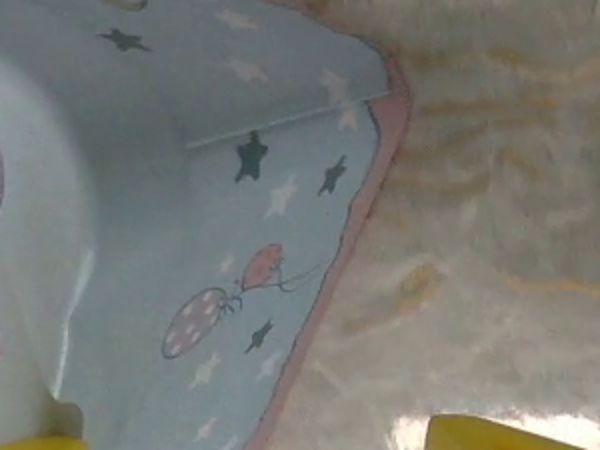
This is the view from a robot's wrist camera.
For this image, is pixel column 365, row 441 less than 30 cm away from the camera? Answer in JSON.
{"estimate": true}
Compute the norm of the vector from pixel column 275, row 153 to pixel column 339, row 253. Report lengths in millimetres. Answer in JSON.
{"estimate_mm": 44}
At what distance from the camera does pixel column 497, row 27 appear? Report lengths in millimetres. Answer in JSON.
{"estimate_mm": 122}
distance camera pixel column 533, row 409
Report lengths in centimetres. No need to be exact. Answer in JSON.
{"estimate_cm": 14}
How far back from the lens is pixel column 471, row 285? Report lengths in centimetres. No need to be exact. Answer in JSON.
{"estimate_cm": 14}
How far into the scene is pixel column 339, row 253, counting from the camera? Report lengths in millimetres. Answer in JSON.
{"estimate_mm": 142}
